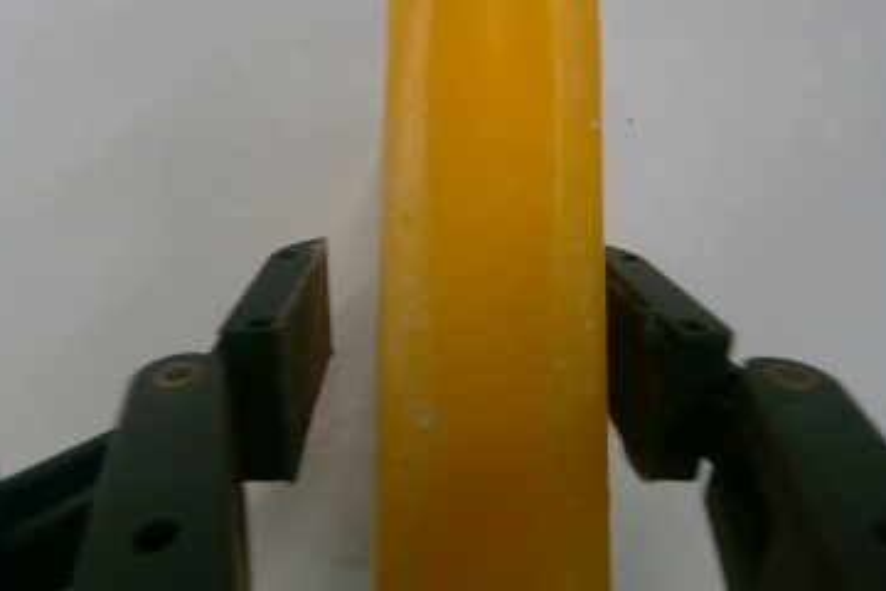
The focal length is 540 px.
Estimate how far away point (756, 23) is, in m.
0.147
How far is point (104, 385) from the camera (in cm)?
12.5
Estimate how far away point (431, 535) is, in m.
0.069
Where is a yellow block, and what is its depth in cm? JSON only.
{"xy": [493, 348], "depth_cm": 7.1}
